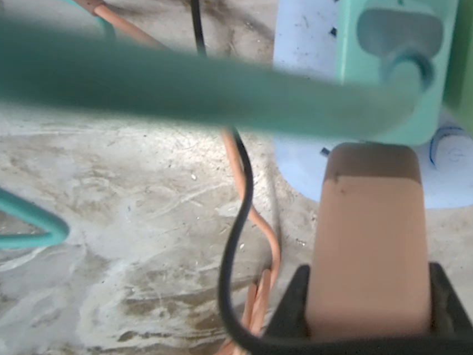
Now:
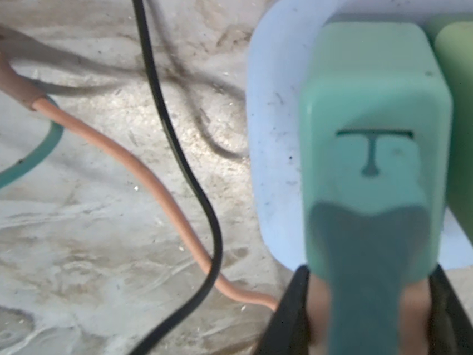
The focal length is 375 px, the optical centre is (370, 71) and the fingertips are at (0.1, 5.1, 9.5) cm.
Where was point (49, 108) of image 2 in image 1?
[108, 13]
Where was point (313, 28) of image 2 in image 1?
out of view
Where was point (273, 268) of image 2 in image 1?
[275, 207]
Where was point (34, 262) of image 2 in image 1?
[56, 172]
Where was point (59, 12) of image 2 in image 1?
out of view
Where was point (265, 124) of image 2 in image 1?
[290, 44]
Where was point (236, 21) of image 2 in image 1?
out of view
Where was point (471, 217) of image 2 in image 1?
[467, 102]
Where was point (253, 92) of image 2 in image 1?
[283, 15]
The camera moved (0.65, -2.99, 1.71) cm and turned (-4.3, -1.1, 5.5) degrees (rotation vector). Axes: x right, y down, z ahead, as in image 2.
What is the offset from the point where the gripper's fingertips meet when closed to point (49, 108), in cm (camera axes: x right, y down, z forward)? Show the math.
Same point in image 1: (108, 13)
Lens distortion: small
Corrected for the turn = (108, 13) rotated by (4.3, 1.1, -5.5) degrees = (110, 10)
Shift in y = 10 - 108 = -98 px
Pixels from centre = 10 - 71 = -61 px
Depth = (focal length · move down - pixels from centre · move ahead) / shift = (375 · (-2.99) - (-61) · 1.71) / (-98) = (-1121.25 - (-104.31)) / (-98) = -1016.94 / (-98) = 10.4 cm
Right of the camera = (x - centre x) · depth / focal length = (49 - 370) · 10.4 / 375 = -8.9 cm
Down from the camera = (y - centre y) · depth / focal length = (108 - 71) · 10.4 / 375 = 1.0 cm
Offset = (right, down, depth) - fingertips = (-8.9, 1.0, 10.4) - (0.1, 5.1, 9.5) = (-9.0, -4.1, 0.9) cm
Would closing now pinch that exact spot? no
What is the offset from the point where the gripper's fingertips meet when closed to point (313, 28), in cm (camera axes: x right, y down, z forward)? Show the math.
Same point in image 1: out of view, so can't triangulate
Depth by eye ≈ 10.1 cm
Right of the camera = (x - centre x) · depth / focal length = (313 - 370) · 10.1 / 375 = -1.5 cm
Down from the camera = (y - centre y) · depth / focal length = (28 - 71) · 10.1 / 375 = -1.2 cm
Offset = (right, down, depth) - fingertips = (-1.5, -1.2, 10.1) - (0.1, 5.1, 9.5) = (-1.6, -6.3, 0.6) cm
Would closing now pinch that exact spot? no
